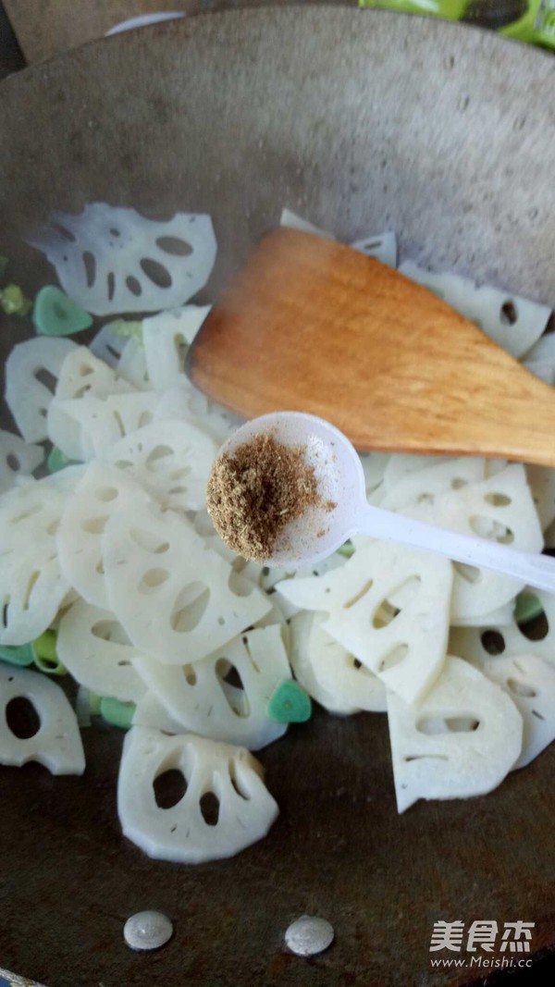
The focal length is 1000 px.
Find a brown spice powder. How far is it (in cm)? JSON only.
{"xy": [260, 495], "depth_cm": 22.1}
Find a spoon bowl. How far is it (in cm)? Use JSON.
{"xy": [329, 481], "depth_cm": 23.0}
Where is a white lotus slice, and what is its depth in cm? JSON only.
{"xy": [129, 258], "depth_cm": 28.5}
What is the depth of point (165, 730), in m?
0.232
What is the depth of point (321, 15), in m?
0.261
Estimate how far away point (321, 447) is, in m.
0.233
